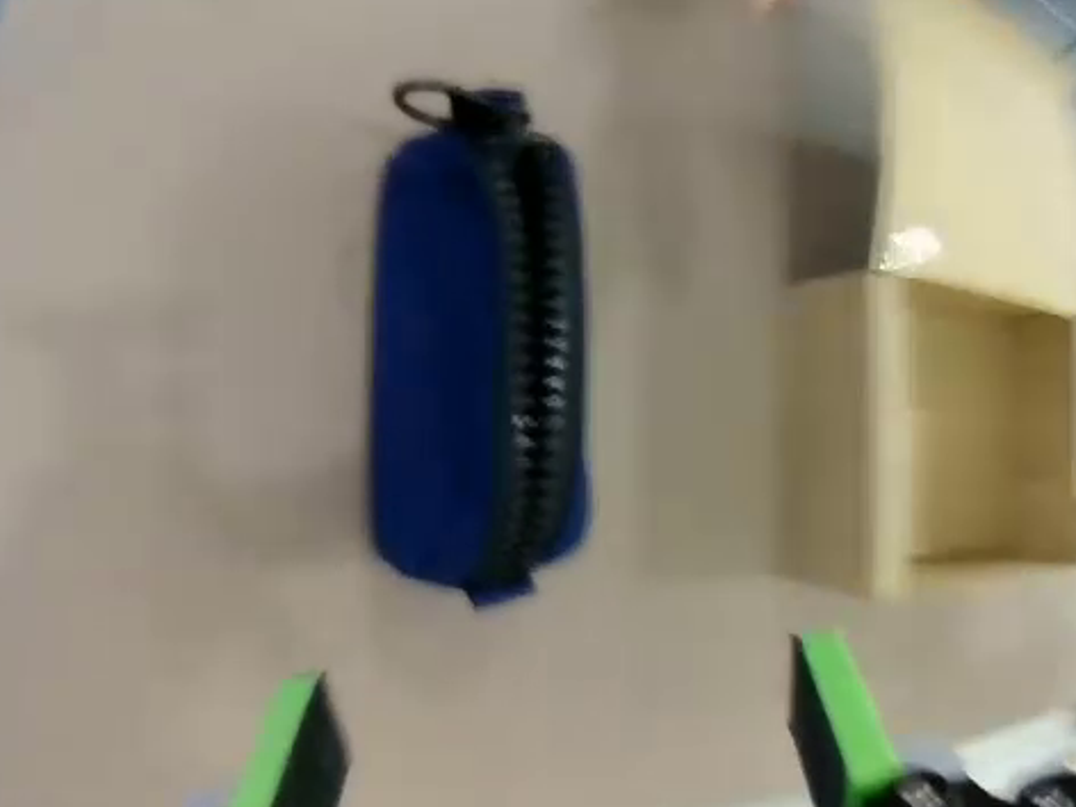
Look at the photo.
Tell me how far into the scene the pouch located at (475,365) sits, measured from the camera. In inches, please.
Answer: Approximately 13.0 in.
